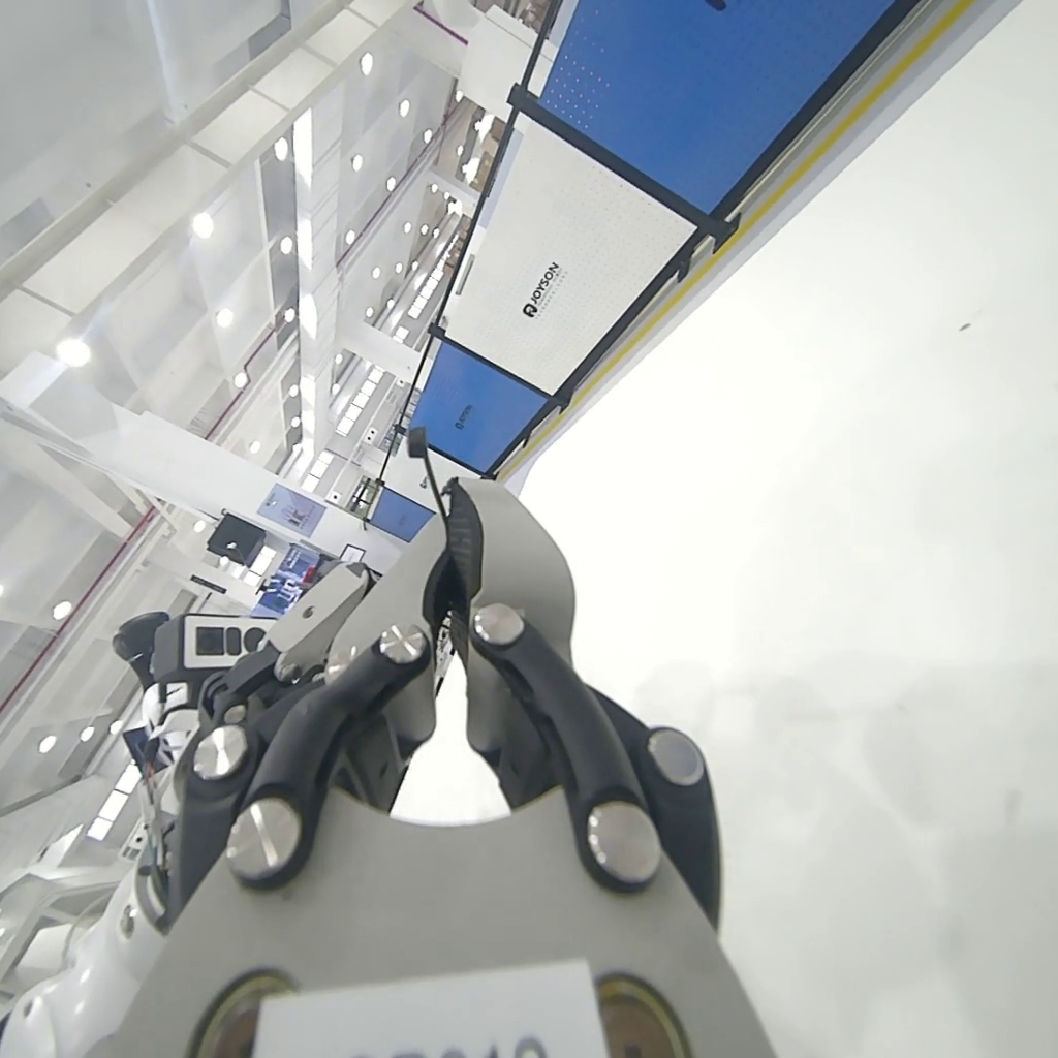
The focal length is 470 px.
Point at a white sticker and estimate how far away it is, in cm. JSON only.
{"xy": [501, 1028], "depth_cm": 4.3}
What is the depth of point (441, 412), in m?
3.67
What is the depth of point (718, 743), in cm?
20.4
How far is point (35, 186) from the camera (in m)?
3.43
